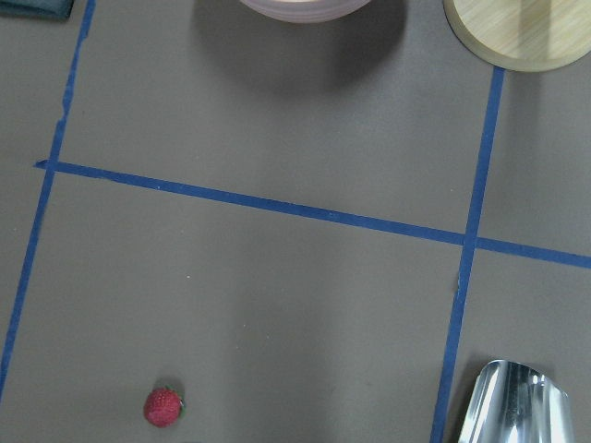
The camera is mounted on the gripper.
How far is point <518, 401> from me, looking through this camera, in cm? Just the number. 34.4
Estimate depth: point <549, 428>. [cm] Just the number. 33.8
distance camera point <287, 102>
[cm] Just the number. 39.9
